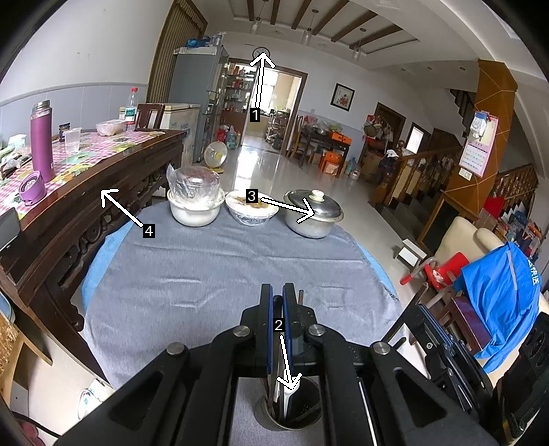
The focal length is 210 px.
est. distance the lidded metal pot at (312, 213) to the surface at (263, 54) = 457.6cm
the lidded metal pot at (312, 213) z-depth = 65.9cm
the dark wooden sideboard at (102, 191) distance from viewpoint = 39.0cm
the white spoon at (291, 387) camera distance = 21.3cm
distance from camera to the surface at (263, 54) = 323.0cm
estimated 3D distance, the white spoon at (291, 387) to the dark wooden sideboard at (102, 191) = 56.9cm
